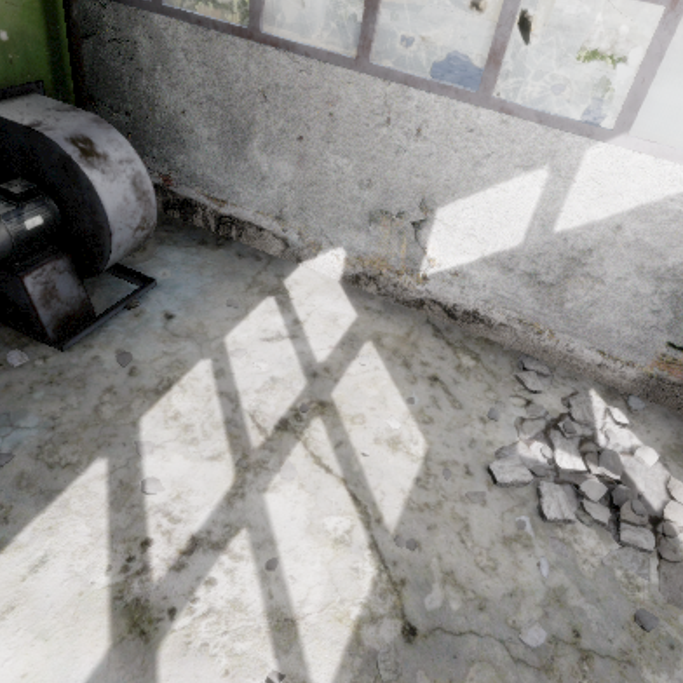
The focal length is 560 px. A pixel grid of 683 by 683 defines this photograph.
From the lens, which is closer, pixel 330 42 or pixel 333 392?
pixel 333 392

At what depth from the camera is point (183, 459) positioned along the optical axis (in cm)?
490

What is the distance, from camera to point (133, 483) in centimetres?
466

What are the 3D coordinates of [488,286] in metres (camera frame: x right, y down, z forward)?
(1.70, -0.66, 6.34)

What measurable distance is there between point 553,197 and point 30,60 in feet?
17.7

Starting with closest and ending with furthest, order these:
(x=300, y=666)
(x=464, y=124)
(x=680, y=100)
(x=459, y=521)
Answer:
1. (x=300, y=666)
2. (x=459, y=521)
3. (x=464, y=124)
4. (x=680, y=100)

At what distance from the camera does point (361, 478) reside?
5011 mm

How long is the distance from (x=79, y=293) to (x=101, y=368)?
34.6 inches

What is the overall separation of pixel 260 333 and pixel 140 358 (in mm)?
1259

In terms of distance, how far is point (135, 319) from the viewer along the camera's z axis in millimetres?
6087

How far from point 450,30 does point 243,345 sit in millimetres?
22384

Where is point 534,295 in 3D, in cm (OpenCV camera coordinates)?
(217, -54, 616)

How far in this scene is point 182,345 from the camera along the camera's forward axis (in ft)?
19.4

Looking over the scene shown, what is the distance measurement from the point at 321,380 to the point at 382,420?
762 millimetres

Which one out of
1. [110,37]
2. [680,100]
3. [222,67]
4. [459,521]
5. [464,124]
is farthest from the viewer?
[680,100]

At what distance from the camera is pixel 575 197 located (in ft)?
17.6

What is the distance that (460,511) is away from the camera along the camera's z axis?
4.91 meters

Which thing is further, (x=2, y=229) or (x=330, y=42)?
(x=330, y=42)

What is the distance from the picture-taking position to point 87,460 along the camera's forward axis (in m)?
4.76

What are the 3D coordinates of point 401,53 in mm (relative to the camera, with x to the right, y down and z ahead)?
(2072, -9923, 18081)

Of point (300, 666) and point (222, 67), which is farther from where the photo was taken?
point (222, 67)

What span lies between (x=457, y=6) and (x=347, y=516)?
28772 millimetres

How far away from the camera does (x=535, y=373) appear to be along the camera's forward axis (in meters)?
6.28
